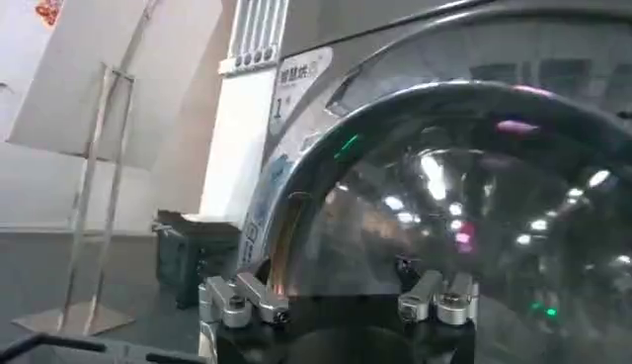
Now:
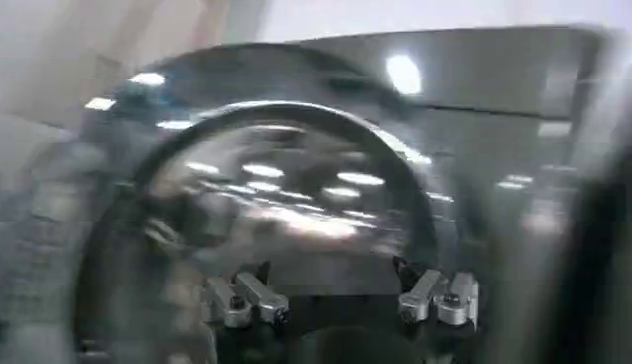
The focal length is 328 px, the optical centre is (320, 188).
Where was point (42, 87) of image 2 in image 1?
[39, 111]
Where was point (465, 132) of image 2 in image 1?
out of view
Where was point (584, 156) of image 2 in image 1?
out of view
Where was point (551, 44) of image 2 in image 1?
out of view
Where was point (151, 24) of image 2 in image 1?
[152, 27]
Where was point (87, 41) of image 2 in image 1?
[82, 53]
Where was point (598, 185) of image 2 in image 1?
out of view
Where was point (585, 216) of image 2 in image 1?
out of view
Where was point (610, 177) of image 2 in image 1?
out of view
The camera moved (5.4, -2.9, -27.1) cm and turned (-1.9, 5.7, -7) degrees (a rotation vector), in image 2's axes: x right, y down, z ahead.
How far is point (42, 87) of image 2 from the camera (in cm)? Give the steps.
Match in image 1: (39, 111)
Lens distortion: small
Corrected for the turn = (39, 111) rotated by (1.9, -5.7, 7) degrees = (-13, 52)
Shift in x = -13 - 42 = -55 px
Pixels from centre = -13 - 320 = -333 px
Depth = (focal length * move right - pixels from centre * move ahead) / shift = (328 * 5.4 - (-333) * (-27.1)) / (-55) = (1771.2 - 9024.3) / (-55) = -7253.1 / (-55) = 131.9 cm
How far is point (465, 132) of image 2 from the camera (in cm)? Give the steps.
Match in image 1: out of view, so can't triangulate
Depth ~ 51.3 cm
